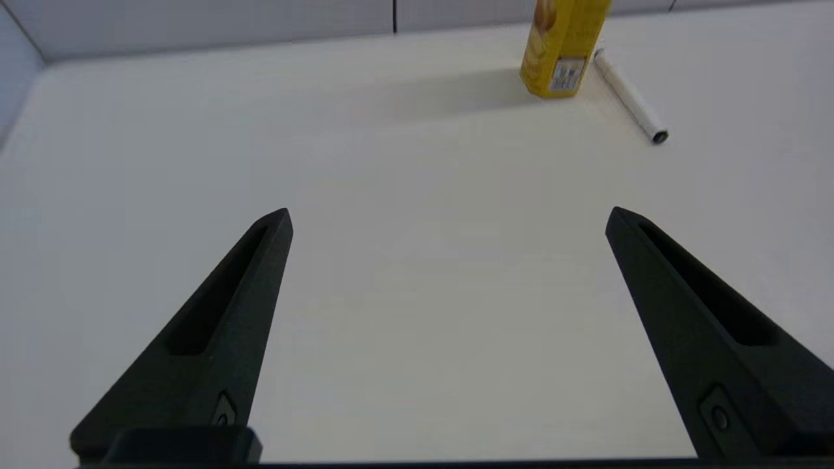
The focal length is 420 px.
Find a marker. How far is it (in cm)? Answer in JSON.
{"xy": [623, 88], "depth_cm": 47.2}
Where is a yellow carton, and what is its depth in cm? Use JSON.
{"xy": [569, 20], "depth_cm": 40.0}
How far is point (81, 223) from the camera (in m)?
0.357
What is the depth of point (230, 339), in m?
0.079
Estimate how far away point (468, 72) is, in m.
0.501
